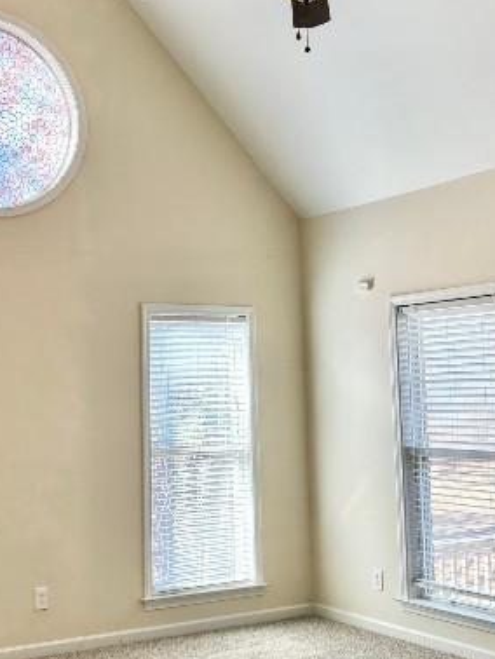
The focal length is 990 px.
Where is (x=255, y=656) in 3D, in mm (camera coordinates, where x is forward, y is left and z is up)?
(5308, -35, -1723)

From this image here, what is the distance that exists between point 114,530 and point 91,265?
1489mm

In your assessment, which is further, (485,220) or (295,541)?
(295,541)

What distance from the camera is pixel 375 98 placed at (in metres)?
5.28

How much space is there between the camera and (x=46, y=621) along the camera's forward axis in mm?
5261

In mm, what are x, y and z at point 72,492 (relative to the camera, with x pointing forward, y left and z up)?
(5379, 959, -891)

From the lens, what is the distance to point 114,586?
550cm

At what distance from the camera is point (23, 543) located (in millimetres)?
5200

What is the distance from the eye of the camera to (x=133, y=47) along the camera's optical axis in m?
5.82

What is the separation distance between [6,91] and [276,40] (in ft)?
4.97

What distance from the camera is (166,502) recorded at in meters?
5.73

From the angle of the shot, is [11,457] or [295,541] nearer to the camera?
[11,457]

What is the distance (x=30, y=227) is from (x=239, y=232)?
4.61ft

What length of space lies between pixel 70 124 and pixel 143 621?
284cm

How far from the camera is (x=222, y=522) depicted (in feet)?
19.6

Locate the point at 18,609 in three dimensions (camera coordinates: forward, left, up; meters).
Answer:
(5.18, 1.21, -1.47)

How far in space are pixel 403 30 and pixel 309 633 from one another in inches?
132

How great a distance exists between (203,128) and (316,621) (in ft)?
10.1

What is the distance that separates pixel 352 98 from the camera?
5371mm

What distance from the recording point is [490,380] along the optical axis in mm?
5190
